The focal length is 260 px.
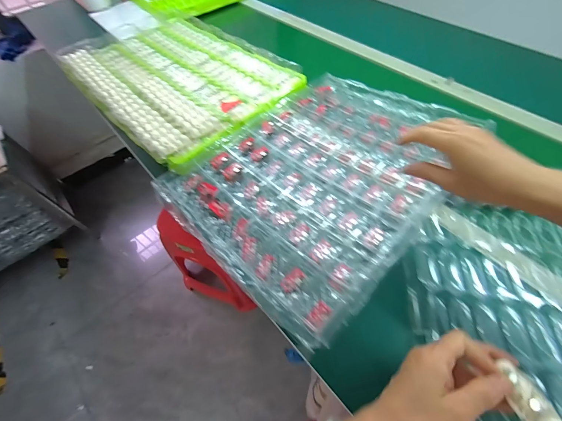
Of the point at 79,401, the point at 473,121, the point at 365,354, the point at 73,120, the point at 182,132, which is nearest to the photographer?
the point at 365,354

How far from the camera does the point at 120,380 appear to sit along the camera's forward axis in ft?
3.171

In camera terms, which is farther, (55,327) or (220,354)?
(55,327)

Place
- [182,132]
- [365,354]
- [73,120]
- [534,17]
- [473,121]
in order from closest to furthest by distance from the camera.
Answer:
[365,354], [473,121], [182,132], [534,17], [73,120]

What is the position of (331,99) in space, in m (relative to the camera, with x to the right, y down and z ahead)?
(0.117, -0.255, 0.586)

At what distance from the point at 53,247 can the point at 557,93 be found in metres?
2.174

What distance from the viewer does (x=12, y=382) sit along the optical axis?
1033 millimetres

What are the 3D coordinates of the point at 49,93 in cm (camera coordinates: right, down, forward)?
(-115.8, -58.7, 131.5)

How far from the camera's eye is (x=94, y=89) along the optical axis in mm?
634

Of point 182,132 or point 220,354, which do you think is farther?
point 220,354

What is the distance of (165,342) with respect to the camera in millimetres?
1026

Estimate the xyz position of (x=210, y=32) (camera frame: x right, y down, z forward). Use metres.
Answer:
(-0.214, -0.544, 0.789)

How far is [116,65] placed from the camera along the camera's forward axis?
2.397ft

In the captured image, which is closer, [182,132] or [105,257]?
[182,132]

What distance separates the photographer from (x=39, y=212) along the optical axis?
107.5cm

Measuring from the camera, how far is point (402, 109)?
52.1cm

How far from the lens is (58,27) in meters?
1.434

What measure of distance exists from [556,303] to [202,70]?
0.832 metres

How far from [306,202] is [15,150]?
1.338 metres

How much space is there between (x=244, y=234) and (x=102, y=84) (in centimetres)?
56.9

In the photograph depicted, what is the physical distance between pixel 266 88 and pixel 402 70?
380mm

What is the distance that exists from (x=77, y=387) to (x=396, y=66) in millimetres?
1522

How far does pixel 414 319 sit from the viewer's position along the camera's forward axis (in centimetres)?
33.6
